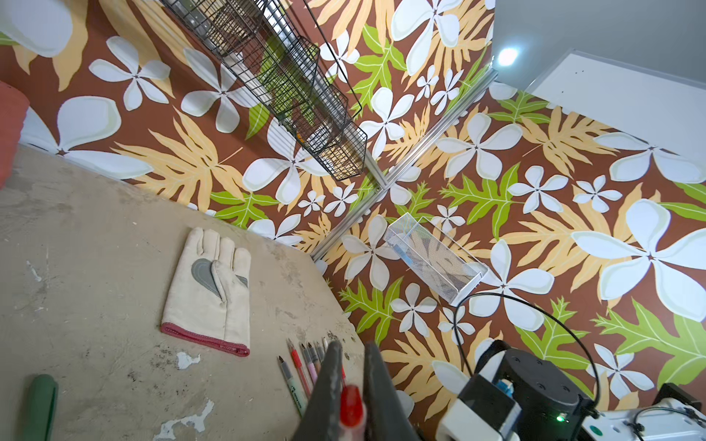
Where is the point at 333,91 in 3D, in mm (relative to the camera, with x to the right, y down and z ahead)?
(-44, -284, 593)

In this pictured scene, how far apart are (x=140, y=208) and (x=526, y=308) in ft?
2.91

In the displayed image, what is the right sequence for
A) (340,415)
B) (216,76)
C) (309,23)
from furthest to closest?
(309,23) > (216,76) > (340,415)

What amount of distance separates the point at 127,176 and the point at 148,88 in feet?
0.55

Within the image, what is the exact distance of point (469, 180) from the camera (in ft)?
2.72

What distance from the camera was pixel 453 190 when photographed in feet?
2.77

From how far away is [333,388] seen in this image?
7.0 centimetres

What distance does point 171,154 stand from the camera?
488 mm

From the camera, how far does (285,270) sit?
685 mm

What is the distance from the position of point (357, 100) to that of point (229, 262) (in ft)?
1.59

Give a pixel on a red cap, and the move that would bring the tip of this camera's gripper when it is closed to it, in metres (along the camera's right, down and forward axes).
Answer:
[350,406], offset (0.000, 0.002, -0.019)

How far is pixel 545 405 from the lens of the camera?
20.0 cm

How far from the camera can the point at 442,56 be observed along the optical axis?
0.73 metres

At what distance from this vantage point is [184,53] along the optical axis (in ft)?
1.33

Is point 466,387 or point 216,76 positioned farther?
point 216,76

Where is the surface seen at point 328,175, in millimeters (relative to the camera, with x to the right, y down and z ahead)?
(-73, -125, 770)

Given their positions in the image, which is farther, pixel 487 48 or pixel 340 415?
pixel 487 48

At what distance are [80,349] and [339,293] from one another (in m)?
0.73
